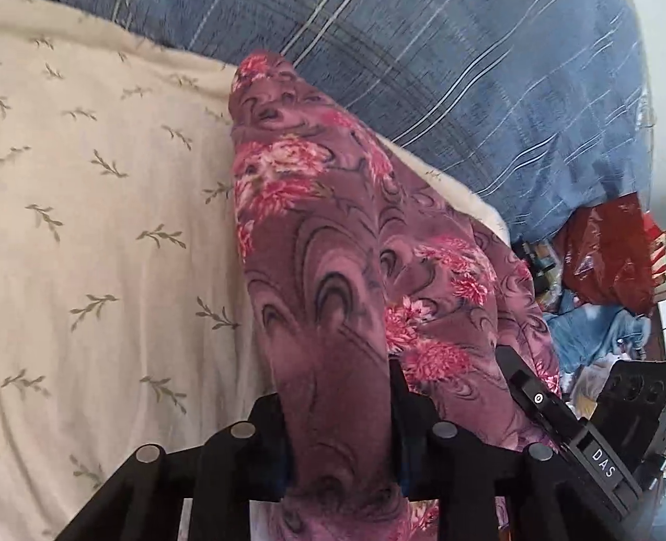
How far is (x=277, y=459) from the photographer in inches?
2.84

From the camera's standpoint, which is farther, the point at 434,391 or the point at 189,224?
the point at 189,224

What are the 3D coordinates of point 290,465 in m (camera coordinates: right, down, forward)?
(-0.013, 0.055, 0.079)

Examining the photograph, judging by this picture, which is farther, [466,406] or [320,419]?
[466,406]

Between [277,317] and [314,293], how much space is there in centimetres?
1.4

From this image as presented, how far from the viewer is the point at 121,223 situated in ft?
0.415

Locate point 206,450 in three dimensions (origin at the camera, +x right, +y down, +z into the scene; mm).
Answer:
(-33, 45, 68)

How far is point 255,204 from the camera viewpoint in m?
0.113

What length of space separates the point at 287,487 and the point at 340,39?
0.931ft

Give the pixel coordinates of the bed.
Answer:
(71, 205)

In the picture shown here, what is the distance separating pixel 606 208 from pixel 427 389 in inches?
25.26

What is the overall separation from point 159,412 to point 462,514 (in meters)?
0.121

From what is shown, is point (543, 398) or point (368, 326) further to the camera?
point (543, 398)

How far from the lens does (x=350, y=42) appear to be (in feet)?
0.702

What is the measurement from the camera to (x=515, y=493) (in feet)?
0.186

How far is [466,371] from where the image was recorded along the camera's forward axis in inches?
4.75

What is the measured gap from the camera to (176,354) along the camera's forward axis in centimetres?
12.6

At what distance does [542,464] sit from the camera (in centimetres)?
5.5

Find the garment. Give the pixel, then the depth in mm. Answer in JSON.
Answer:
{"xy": [328, 257], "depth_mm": 102}
